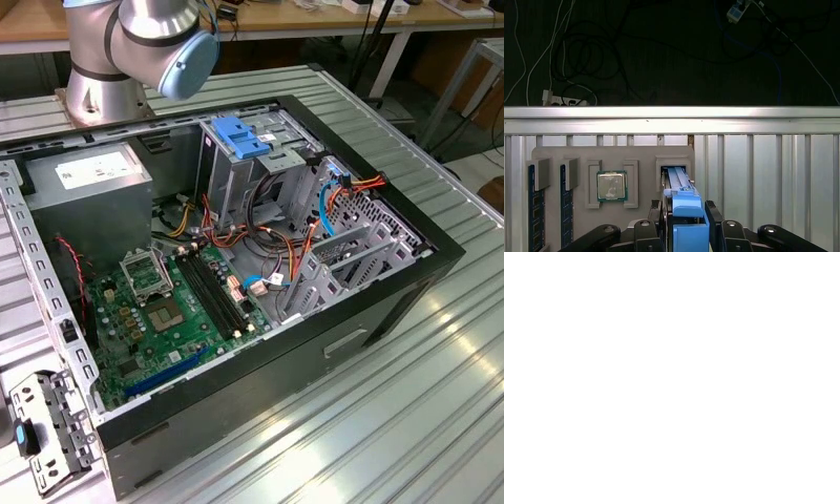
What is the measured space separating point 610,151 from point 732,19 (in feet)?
3.68

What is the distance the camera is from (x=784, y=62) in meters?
1.13

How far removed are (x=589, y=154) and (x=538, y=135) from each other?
75 mm

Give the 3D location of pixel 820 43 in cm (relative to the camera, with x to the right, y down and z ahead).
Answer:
(82.4, -47.0, 113.6)

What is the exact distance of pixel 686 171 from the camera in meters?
0.24

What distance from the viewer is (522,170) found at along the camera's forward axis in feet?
0.88

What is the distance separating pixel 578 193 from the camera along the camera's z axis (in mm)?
263

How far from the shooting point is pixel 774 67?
112.8 cm

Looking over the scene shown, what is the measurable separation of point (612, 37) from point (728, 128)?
3.409 feet

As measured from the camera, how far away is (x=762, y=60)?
3.694 ft

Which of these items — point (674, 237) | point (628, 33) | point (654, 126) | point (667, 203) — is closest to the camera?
point (674, 237)

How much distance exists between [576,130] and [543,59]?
1082 mm

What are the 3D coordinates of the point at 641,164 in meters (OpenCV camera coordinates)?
(-0.039, 0.045, 0.264)

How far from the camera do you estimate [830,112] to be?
27.8 cm

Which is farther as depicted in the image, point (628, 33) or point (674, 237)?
point (628, 33)

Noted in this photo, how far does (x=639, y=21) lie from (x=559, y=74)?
0.52 meters

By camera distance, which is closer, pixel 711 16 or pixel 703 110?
pixel 703 110

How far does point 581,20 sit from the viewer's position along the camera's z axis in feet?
3.63

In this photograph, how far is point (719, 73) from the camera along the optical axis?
1120 mm

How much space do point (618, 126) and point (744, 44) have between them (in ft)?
3.50

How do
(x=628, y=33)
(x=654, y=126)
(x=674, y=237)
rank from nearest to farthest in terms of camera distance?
(x=674, y=237)
(x=654, y=126)
(x=628, y=33)

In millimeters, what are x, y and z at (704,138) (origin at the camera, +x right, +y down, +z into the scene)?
(44, 13, 276)

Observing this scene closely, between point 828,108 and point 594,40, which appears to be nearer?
point 828,108
